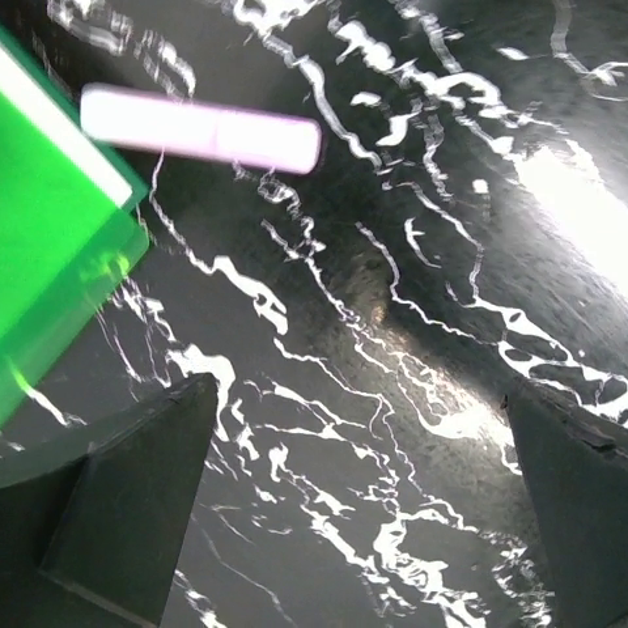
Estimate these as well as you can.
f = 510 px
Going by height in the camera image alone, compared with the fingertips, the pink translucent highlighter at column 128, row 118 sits higher.
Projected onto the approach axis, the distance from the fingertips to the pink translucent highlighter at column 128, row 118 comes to 0.15 m.
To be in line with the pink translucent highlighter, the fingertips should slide 0.11 m to the left.
